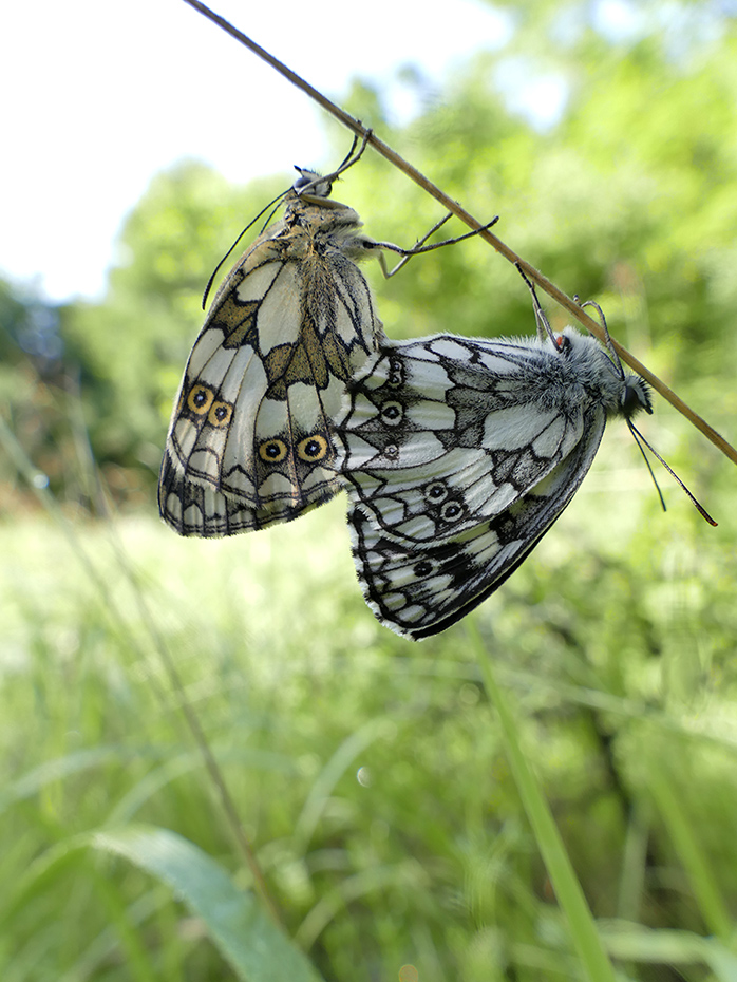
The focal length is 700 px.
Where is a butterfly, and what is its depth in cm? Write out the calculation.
Pixel: (276, 369)
Endpoints: (209, 533), (364, 140)
Size in the image = √((364 − 209)² + (533 − 140)²) = 422 px
Physical size ≈ 3.7 cm
Depth = focal length × physical size ÷ size in the image = 700 × 3.7 ÷ 422 = 6.1 cm
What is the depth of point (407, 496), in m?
0.06
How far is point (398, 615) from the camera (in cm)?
5.3
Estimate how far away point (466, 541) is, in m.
0.06
